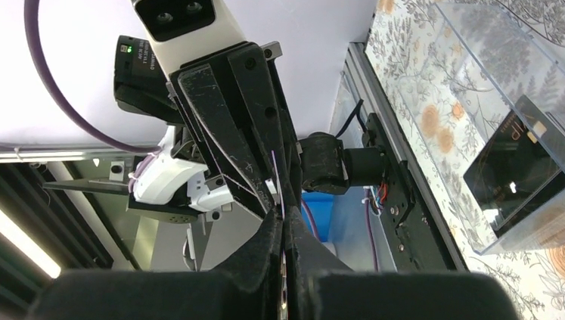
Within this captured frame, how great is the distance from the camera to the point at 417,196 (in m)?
0.436

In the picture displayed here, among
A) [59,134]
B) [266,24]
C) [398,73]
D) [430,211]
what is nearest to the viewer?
[430,211]

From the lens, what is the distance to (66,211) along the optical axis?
3.046 metres

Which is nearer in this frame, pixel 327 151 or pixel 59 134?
pixel 327 151

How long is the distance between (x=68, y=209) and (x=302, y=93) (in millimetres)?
3146

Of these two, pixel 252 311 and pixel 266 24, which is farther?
pixel 266 24

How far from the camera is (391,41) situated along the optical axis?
506 millimetres

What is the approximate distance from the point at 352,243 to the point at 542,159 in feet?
1.790

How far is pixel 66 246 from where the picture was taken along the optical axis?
10.064 feet

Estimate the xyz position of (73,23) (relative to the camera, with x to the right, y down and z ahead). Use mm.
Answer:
(-391, -256, 619)

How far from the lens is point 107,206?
127.82 inches

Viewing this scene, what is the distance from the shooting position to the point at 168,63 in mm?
210

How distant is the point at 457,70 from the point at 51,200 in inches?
134.96

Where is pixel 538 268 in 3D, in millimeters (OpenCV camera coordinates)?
(204, 86, 253)

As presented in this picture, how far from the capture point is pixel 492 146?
243mm

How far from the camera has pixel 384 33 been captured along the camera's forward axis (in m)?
0.531

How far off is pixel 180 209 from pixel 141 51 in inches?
12.86

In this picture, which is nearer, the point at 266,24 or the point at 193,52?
the point at 193,52

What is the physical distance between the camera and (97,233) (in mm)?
3424

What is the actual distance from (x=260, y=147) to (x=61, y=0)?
600mm

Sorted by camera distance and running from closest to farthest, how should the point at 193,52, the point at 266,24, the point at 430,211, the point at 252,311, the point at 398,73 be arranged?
the point at 252,311, the point at 193,52, the point at 430,211, the point at 398,73, the point at 266,24

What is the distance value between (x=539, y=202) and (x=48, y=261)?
11.839 feet

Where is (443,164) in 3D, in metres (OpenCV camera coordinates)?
(0.189, 0.006, 0.379)
